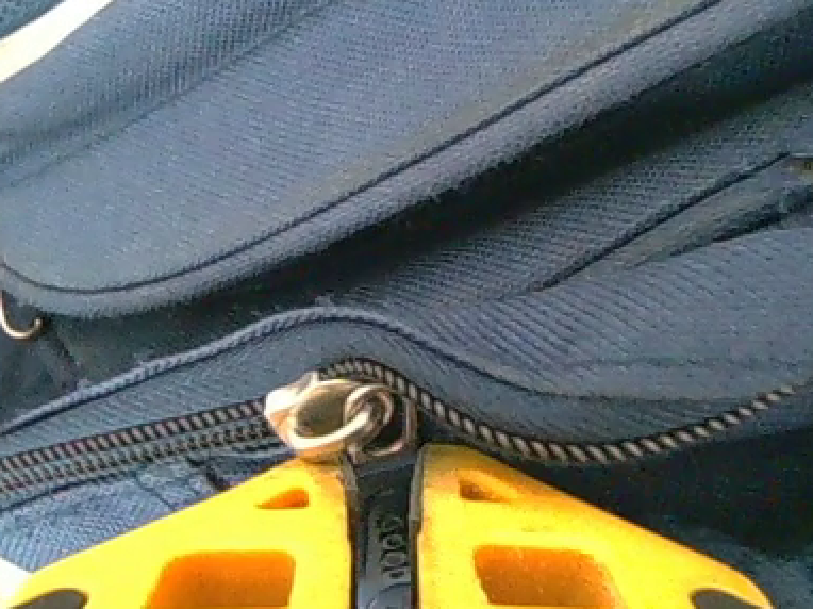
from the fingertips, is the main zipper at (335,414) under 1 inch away yes
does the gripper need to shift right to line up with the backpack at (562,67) yes
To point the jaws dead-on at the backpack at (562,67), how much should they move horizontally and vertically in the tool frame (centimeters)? 1.8 centimeters right and 4.5 centimeters up.
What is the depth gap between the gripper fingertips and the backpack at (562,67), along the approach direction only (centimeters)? 2.0 centimeters forward.
